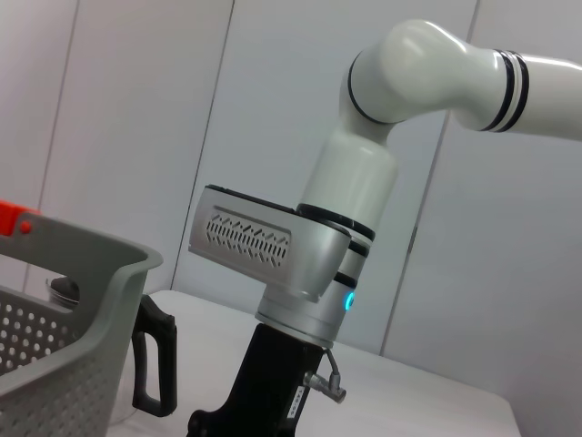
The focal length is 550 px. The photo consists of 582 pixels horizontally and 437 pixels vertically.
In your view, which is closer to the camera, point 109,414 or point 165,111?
point 109,414

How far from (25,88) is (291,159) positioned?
47.6 cm

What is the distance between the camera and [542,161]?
846 mm

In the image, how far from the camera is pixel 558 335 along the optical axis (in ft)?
2.77

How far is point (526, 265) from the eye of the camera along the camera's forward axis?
0.85m

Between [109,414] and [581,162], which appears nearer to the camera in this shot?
[109,414]

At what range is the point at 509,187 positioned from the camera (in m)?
0.86

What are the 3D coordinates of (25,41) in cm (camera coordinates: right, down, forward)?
(-25.3, -17.7, 54.6)

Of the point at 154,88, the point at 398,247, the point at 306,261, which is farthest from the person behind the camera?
the point at 398,247

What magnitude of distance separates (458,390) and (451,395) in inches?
1.42

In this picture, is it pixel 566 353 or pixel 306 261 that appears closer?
pixel 306 261

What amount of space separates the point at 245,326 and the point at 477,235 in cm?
39.3

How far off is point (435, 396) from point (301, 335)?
1.579 feet

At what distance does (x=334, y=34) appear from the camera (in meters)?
0.93

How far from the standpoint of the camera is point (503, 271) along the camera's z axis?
0.86 m

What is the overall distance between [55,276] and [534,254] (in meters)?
0.68

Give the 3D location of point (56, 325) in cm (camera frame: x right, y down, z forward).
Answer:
(-16.6, 7.5, 40.5)

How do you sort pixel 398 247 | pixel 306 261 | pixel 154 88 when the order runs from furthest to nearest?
pixel 398 247 > pixel 154 88 > pixel 306 261

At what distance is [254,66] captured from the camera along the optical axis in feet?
3.16

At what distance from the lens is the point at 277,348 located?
0.40 m

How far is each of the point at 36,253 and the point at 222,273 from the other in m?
0.59

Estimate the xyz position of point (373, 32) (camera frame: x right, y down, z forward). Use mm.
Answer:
(143, -310, 910)

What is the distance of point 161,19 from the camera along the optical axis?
2.510 ft
